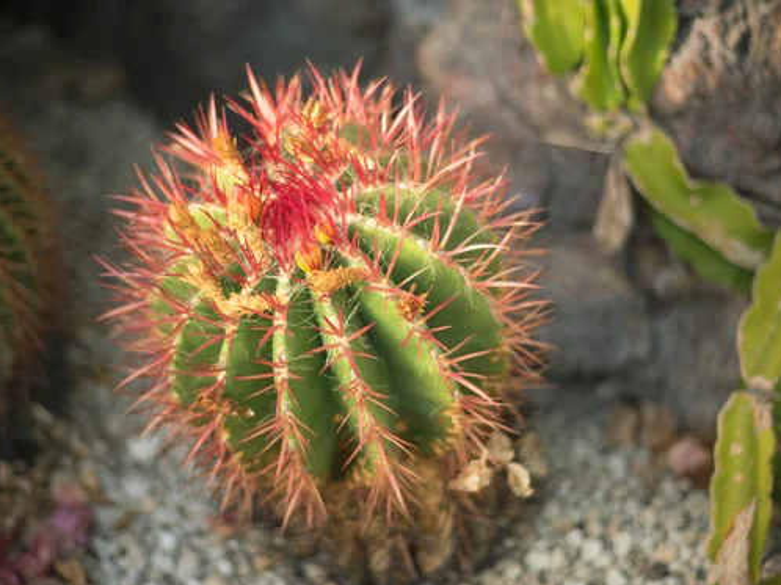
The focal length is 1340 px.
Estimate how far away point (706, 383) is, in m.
0.821
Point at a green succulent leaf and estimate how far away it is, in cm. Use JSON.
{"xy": [742, 475], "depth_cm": 69.2}
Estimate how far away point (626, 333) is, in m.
0.845
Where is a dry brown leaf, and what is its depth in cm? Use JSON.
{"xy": [613, 210], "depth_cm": 81.4}
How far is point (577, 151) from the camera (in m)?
0.828
